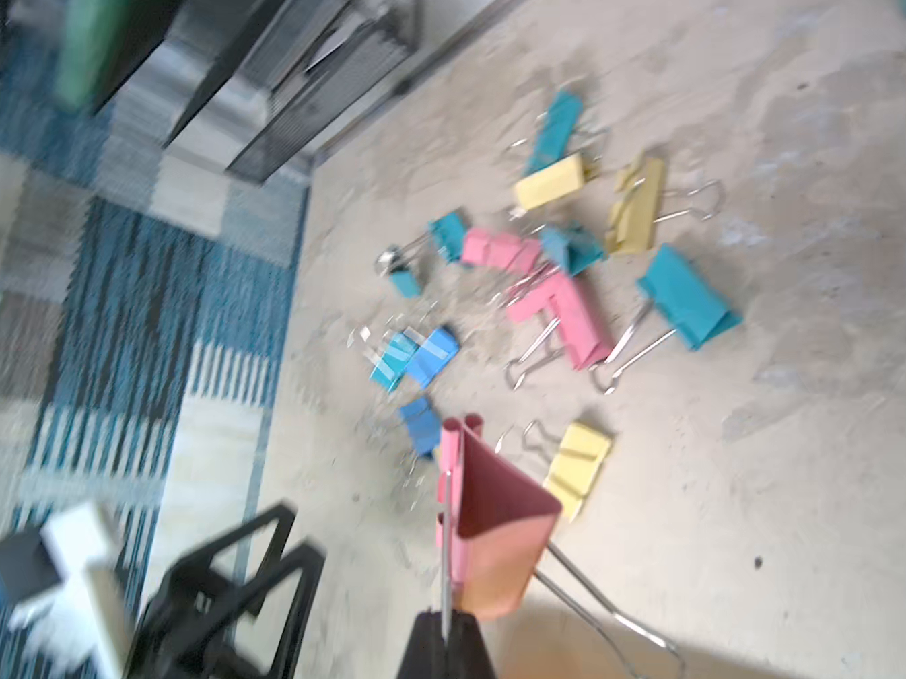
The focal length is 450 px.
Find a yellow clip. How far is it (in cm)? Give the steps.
Location: (562, 179)
Edges: (517, 200), (583, 168)
Size in the image = √((583 - 517)² + (200 - 168)²) = 73 px
Real size ≈ 4.9 cm
Distance = focal length · real size / size in the image = 450 · 4.9 / 73 = 30.2 cm
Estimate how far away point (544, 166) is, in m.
0.328
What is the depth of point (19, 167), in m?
0.519
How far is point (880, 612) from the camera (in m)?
0.173
